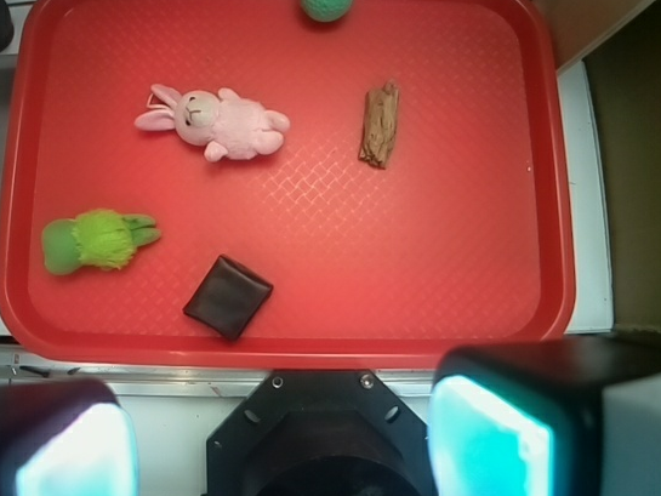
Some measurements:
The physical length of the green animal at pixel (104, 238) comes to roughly 7.7 cm.
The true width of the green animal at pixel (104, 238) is 3.9 cm.
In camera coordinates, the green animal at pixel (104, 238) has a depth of 25.6 cm.
